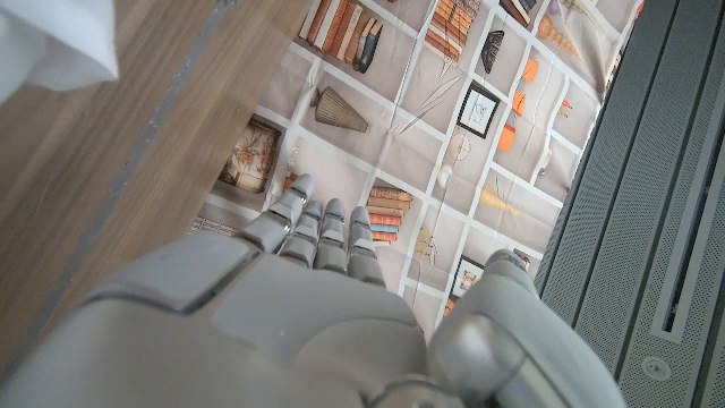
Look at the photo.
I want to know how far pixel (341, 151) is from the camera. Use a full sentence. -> In camera coordinates, pixel (341, 151) has a depth of 57.0 cm.
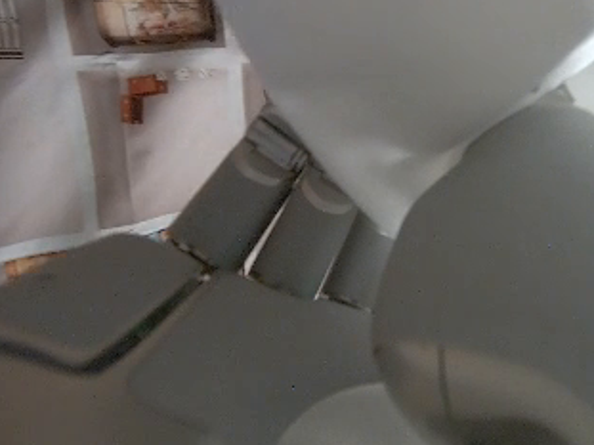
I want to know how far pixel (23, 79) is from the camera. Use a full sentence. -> In camera coordinates, pixel (23, 79) has a depth of 56.9 cm.
